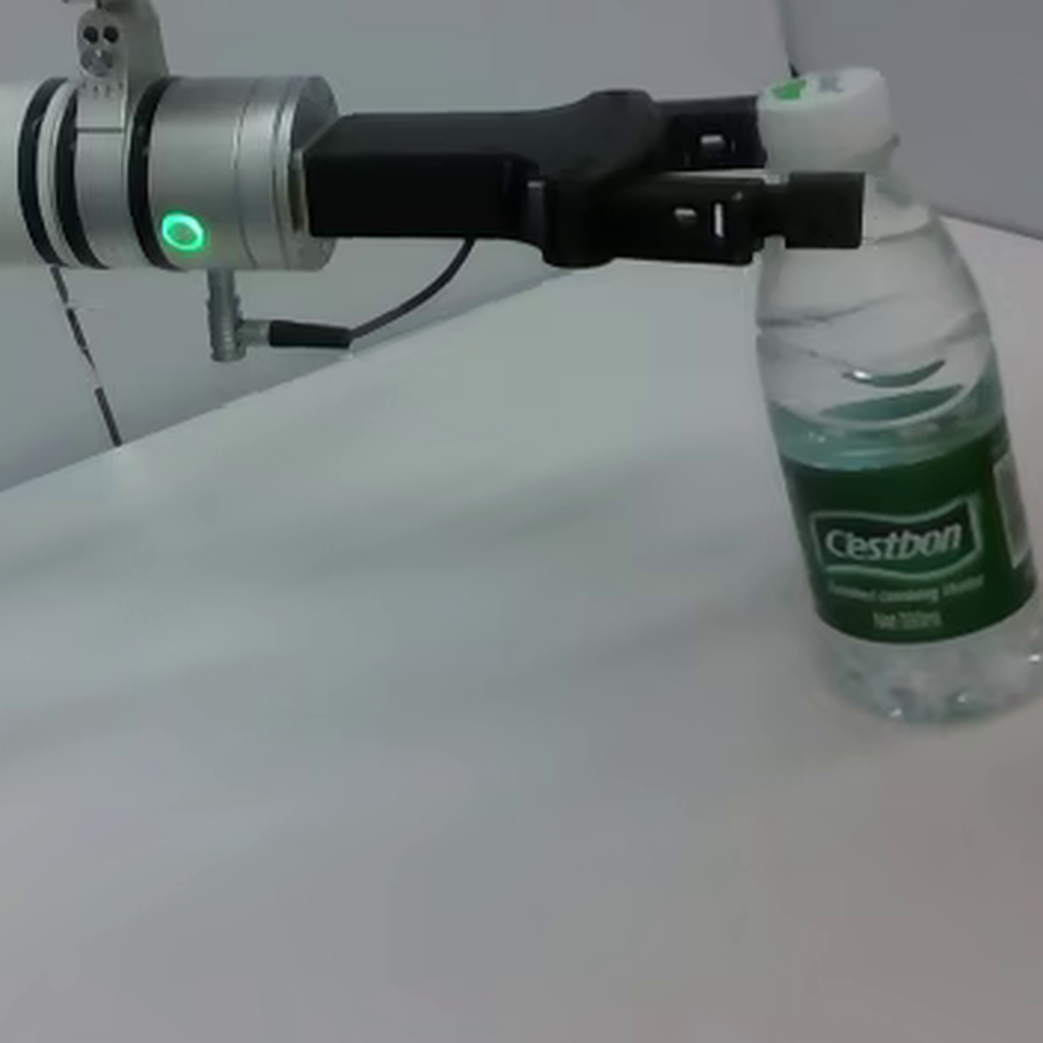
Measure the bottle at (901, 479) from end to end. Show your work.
Actual span ≈ 18.4 cm
Opposite edges: (820, 74), (949, 719)
Apparent span = √((949 - 820)² + (719 - 74)²) = 658 px
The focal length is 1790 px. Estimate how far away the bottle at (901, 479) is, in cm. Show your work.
Depth = focal length × actual span / apparent span = 1790 × 18.4 / 658 = 50.1 cm
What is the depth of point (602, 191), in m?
0.462
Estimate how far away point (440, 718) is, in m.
0.579
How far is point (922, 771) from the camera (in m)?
0.484
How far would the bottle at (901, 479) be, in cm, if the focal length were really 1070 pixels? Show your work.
Depth = focal length × actual span / apparent span = 1070 × 18.4 / 658 = 29.9 cm
